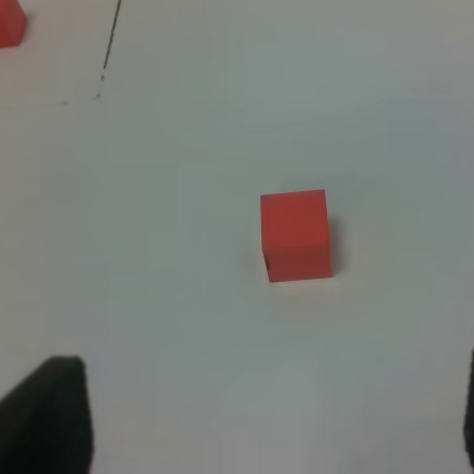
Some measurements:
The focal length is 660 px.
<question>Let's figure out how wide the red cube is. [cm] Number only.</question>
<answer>3.9</answer>
